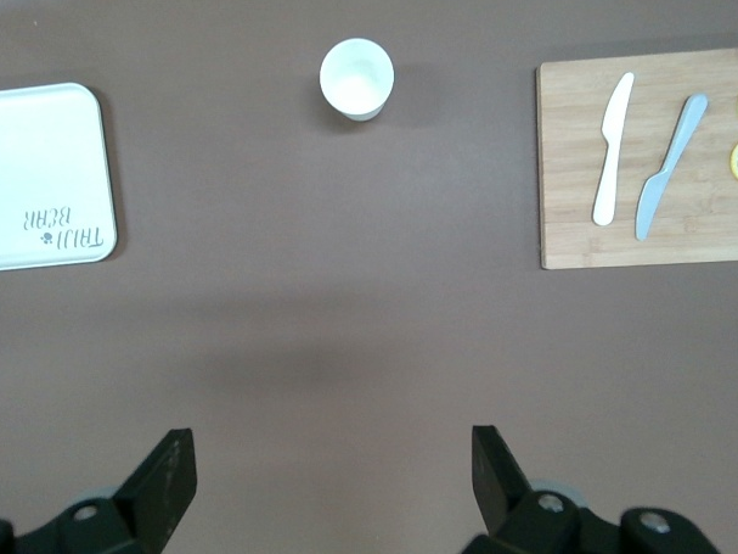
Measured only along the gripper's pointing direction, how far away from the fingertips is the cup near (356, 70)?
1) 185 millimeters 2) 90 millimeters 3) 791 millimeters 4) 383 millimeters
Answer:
4
